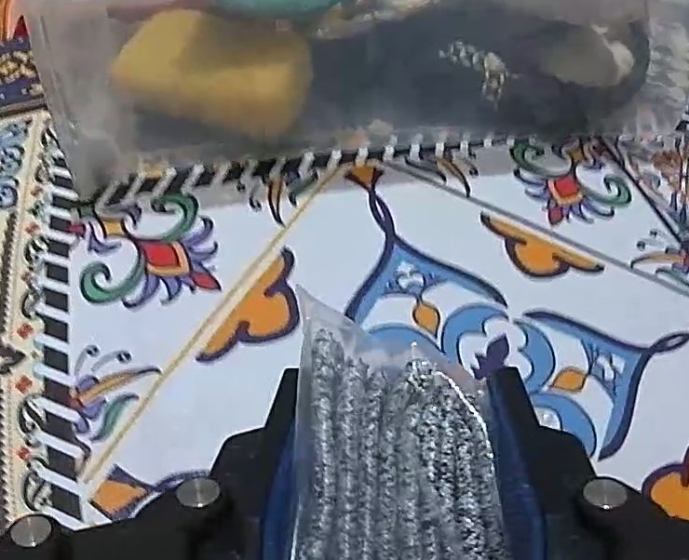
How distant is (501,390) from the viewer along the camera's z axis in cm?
10.7

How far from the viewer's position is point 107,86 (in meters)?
0.152

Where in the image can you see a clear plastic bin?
[682,76]

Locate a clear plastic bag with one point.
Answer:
[403, 495]

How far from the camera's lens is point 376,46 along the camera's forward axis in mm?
163

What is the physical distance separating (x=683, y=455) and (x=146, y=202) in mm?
185

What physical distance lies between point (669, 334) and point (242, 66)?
0.158 m

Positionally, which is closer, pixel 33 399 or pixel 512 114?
pixel 33 399

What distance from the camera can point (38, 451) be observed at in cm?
13.0

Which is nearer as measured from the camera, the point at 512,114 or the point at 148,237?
the point at 148,237

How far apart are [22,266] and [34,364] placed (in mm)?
38

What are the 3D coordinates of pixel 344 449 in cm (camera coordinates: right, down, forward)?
(0.0, 3.4, 11.0)

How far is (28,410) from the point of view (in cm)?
13.6

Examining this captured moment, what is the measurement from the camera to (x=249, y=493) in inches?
3.29

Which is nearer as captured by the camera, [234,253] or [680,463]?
[680,463]

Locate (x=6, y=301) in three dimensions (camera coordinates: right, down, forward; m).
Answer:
(-0.106, 0.008, 0.156)

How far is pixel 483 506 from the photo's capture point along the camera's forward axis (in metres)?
0.104

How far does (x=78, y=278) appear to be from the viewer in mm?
164

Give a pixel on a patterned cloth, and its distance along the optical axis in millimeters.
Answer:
(496, 253), 180 millimeters

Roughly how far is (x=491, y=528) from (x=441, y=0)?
0.141 m
